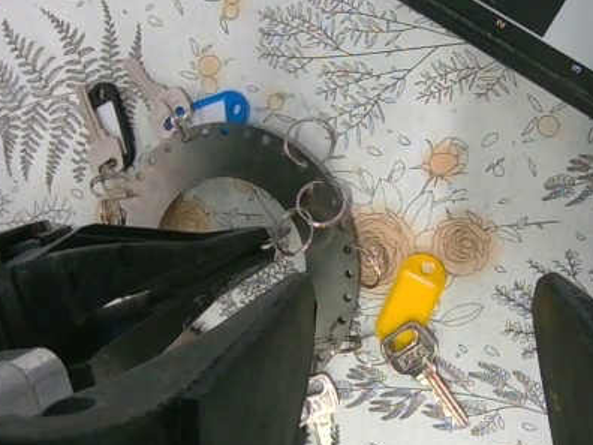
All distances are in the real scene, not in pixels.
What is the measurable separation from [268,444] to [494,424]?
0.201 metres

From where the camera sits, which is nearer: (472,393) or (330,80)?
(472,393)

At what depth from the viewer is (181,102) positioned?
1.147ft

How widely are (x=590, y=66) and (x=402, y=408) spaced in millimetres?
175

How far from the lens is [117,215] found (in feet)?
1.233

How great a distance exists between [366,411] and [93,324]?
0.137 m

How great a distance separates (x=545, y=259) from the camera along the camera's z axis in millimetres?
264

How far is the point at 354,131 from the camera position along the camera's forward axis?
0.996ft

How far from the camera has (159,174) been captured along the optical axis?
1.177 feet

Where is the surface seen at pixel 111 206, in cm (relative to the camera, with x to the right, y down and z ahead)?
(-9.7, -0.9, 37.8)

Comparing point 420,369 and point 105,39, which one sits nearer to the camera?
point 420,369

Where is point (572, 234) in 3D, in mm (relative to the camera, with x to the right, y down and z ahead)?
(116, 5, 258)

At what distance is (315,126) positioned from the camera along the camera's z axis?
1.029 ft

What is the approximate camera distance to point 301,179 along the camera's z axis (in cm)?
31.5

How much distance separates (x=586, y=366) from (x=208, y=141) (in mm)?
267

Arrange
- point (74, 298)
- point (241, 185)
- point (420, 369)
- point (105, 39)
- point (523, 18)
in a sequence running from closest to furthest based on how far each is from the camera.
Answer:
1. point (74, 298)
2. point (523, 18)
3. point (420, 369)
4. point (241, 185)
5. point (105, 39)

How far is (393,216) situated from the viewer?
0.975ft

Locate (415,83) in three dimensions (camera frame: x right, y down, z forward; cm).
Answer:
(5.4, -6.3, 28.7)

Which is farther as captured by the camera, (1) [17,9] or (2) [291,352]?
(1) [17,9]

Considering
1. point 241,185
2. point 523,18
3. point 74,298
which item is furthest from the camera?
point 241,185

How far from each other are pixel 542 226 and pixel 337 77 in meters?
0.118

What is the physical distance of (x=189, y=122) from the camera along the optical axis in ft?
1.137

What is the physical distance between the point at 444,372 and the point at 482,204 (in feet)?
0.260
